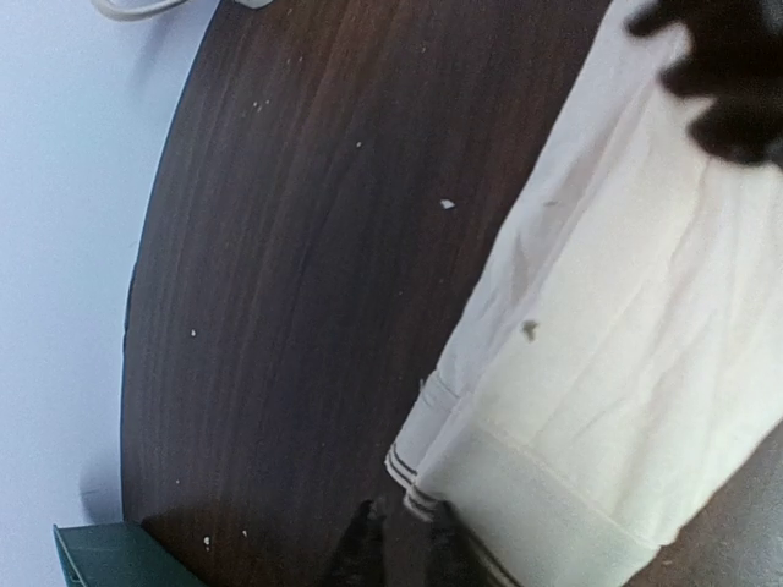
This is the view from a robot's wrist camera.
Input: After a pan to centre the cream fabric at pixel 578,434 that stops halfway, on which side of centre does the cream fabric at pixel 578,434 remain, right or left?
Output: right
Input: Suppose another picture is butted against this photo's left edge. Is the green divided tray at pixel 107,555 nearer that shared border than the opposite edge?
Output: yes
